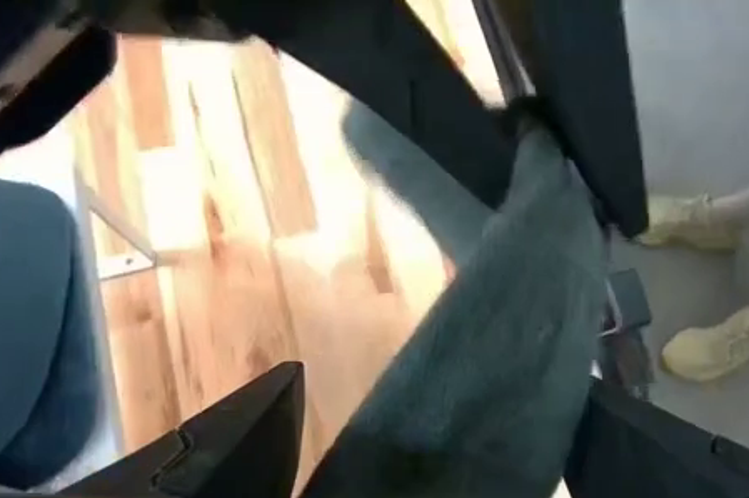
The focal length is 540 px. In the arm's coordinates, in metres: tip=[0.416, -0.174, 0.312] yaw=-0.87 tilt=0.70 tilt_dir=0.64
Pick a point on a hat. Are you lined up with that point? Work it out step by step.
Hat: pixel (491, 367)
Spot straight below the gripper: (429, 398)
Gap right in the image ≈ 0.004 m
Gap up in the image ≈ -0.001 m
Image right, in the arm's axes = (cos(yaw), sin(yaw)) = (cos(-0.87), sin(-0.87)) = (0.645, -0.764)
Image up, in the arm's axes = (-sin(yaw), cos(yaw)) = (0.764, 0.645)
Move = gap right × image right + gap up × image up = 0.004 × (0.645, -0.764) + (-0.001) × (0.764, 0.645) = (0.002, -0.004) m
Target = tip + move = (0.416, -0.174) + (0.002, -0.004) = (0.418, -0.178) m
Length of the move = √(0.002² + (-0.004)²) = 0.004 m
Lined up (within 0.02 m)? 0.004 < 0.02, so yes
